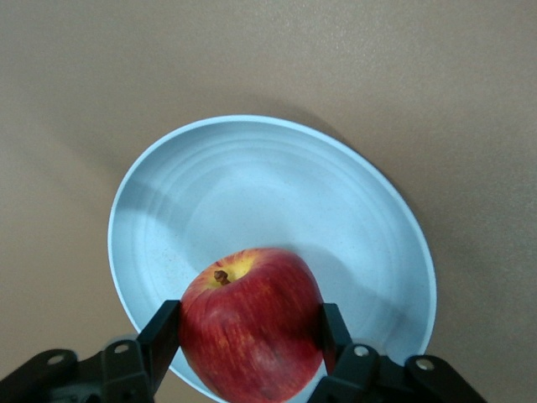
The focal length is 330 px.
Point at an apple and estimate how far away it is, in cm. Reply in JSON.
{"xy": [252, 324], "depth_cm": 12.4}
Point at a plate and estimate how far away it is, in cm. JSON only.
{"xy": [268, 192], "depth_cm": 19.2}
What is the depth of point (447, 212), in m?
0.170
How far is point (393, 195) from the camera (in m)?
0.151
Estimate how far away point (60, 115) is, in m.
0.226
